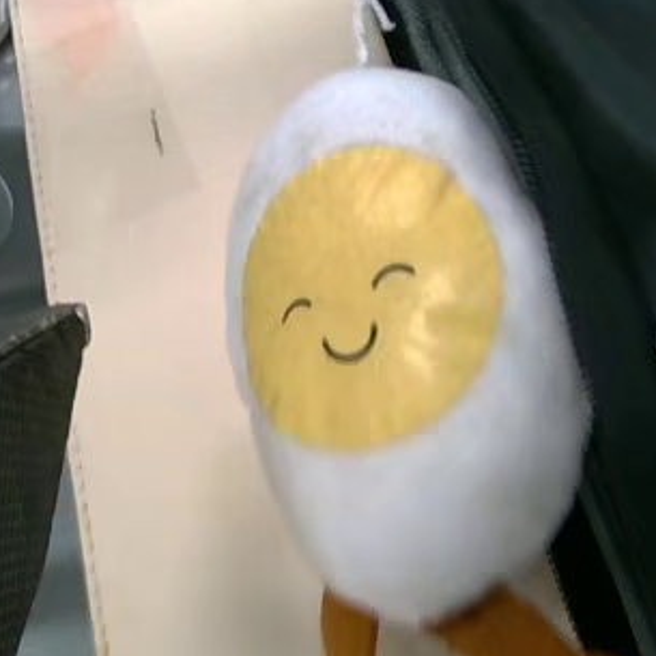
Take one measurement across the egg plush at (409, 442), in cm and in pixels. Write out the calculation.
Actual size ≈ 4.2 cm
Edge pixels: (272, 479), (588, 396)
Apparent size = √((588 - 272)² + (479 - 396)²) = 327 px
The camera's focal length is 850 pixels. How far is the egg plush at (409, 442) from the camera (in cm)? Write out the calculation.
Distance from the camera = focal length · actual size / apparent size = 850 · 4.2 / 327 = 10.9 cm
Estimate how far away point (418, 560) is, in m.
0.095
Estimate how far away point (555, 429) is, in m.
0.096
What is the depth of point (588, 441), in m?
0.100
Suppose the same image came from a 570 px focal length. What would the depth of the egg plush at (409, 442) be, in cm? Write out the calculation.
Distance from the camera = focal length · actual size / apparent size = 570 · 4.2 / 327 = 7.3 cm
